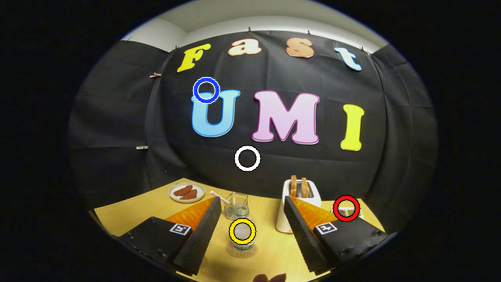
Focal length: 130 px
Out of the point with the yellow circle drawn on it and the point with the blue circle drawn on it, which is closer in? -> point with the yellow circle drawn on it
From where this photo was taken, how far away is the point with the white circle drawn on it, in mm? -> 673
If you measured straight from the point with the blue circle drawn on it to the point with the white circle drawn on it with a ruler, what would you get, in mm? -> 535
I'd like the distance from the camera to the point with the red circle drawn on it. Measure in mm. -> 410
